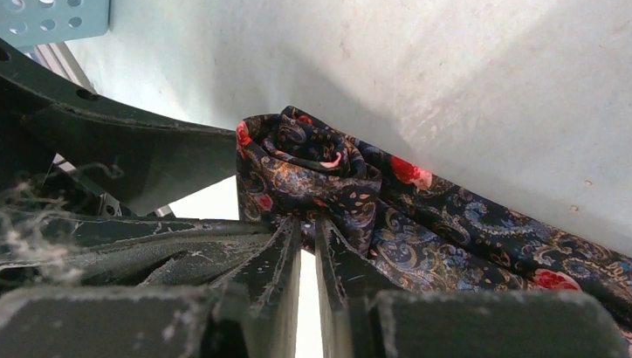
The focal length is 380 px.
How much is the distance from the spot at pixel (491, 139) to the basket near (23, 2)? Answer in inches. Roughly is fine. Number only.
10
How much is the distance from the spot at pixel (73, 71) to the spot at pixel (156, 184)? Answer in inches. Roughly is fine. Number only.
9
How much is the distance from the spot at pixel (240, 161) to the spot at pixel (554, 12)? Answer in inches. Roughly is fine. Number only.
4
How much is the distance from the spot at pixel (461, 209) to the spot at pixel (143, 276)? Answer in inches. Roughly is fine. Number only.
4
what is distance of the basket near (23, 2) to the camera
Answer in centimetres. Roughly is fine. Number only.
20
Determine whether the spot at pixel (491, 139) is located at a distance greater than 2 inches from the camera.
yes
